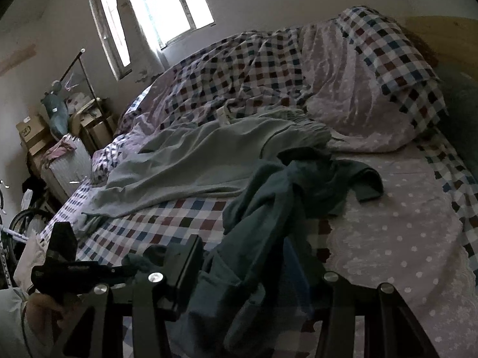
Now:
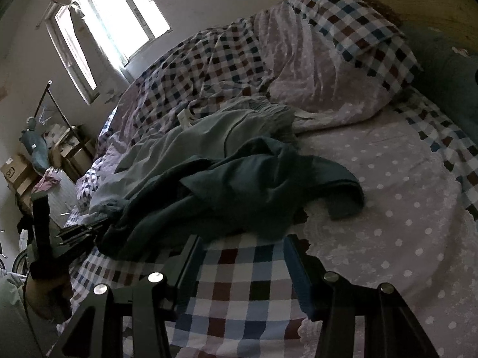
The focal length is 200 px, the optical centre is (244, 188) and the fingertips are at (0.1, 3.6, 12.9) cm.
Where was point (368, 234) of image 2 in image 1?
[380, 253]
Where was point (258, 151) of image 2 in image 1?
[299, 158]
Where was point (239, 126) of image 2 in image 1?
[281, 135]
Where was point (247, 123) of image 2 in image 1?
[289, 133]
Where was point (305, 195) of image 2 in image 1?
[332, 210]
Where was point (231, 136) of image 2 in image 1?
[271, 142]
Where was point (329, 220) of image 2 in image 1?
[350, 235]
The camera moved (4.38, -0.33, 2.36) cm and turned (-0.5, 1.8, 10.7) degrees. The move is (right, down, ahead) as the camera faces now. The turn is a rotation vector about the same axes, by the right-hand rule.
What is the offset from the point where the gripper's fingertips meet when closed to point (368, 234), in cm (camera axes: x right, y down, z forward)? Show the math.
Match in image 1: (380, 253)
Lens distortion: too large to triangulate
Depth ≈ 18.8 cm
Right of the camera ≈ 14.0 cm
Down from the camera ≈ 5.2 cm
From the fingertips = (right, down, depth) - fingertips = (14.0, 5.2, 18.8) - (0.1, 3.6, 12.9) = (13.9, 1.6, 5.9) cm
Is that point where the fingertips would close? no
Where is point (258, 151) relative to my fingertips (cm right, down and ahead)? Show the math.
Match in image 1: (299, 158)
Lens distortion: small
Without the rotation = (299, 158) rotated by (0.5, -1.8, -10.7) degrees = (286, 147)
Parallax in x = 286 - 258 = 28 px
Pixels from centre = 286 - 244 = 42 px
Depth = (focal length × move right - pixels from centre × move ahead) / parallax = (200 × 4.38 - 42 × 2.36) / 28 = (876 - 99.12) / 28 = 776.88 / 28 = 27.7 cm
Right of the camera ≈ 1.9 cm
Down from the camera ≈ -5.3 cm
From the fingertips = (right, down, depth) - fingertips = (1.9, -5.3, 27.7) - (0.1, 3.6, 12.9) = (1.8, -8.9, 14.8) cm
Is that point where the fingertips would close? no
